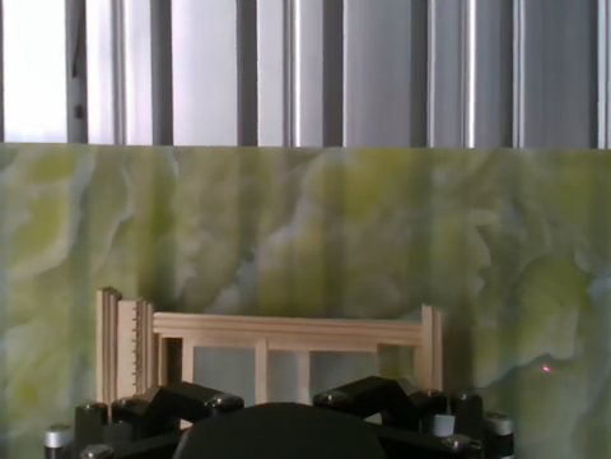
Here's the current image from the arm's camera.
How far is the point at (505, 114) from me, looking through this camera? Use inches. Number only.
10.4

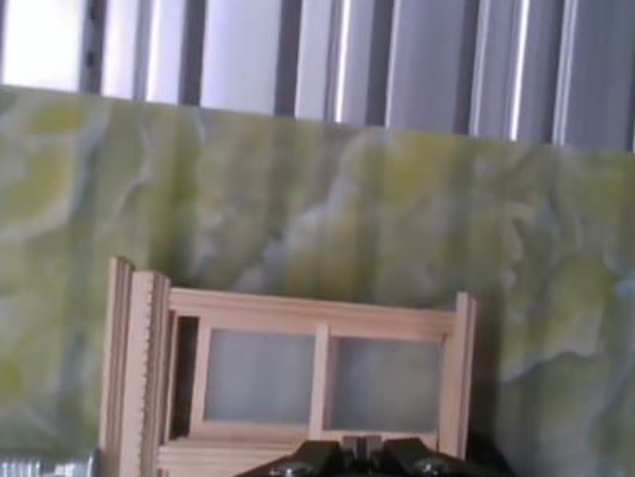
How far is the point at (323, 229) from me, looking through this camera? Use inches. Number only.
12.4

